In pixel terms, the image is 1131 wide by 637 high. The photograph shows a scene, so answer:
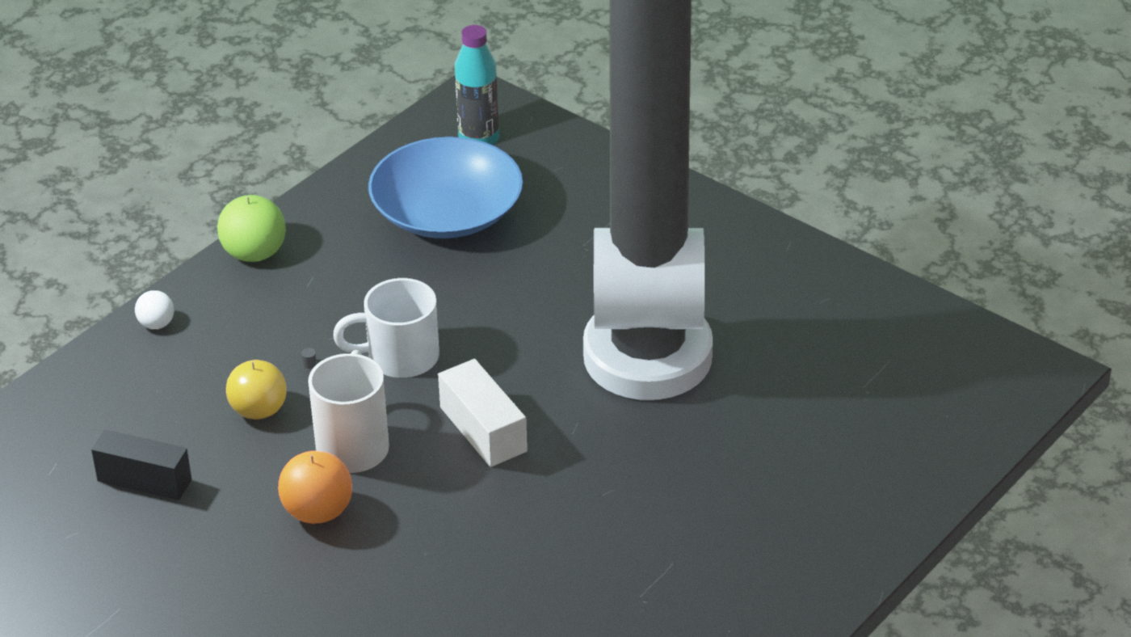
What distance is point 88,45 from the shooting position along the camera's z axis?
4428 millimetres

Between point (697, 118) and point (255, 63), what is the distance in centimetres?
79.2

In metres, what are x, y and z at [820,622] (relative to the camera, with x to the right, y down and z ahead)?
(0.251, 0.299, 2.443)

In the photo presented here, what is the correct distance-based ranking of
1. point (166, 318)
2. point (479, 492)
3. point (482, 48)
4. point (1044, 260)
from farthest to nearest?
point (1044, 260) > point (482, 48) > point (166, 318) > point (479, 492)

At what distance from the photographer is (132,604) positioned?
2.475m

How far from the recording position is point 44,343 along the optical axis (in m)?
3.823

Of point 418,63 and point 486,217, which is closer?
point 486,217

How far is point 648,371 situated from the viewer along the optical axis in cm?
267.2

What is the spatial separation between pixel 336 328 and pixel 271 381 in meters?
0.102

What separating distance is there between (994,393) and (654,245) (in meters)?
0.413

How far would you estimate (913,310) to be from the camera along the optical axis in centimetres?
279.6

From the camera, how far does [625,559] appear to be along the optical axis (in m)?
2.511

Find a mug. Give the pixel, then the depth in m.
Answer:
(397, 327), 2.675 m

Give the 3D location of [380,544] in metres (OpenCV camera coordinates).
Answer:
(-0.188, 0.230, 2.532)

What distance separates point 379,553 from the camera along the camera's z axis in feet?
8.277

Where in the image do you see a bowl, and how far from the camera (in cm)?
(445,186), 297.2 cm

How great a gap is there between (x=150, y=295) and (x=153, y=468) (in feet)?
0.900

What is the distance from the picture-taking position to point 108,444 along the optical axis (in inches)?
101.66

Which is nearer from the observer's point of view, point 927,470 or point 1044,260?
point 927,470
